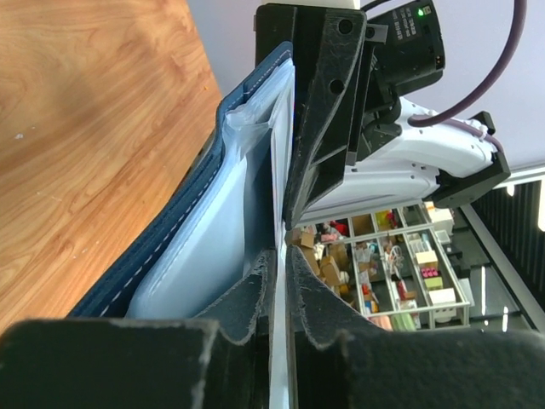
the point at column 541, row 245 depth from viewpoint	380.6 cm
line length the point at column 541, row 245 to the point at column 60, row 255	467.7 cm
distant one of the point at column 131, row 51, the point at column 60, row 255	the point at column 131, row 51
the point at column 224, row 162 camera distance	12.2 cm
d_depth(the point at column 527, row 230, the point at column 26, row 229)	371.0 cm
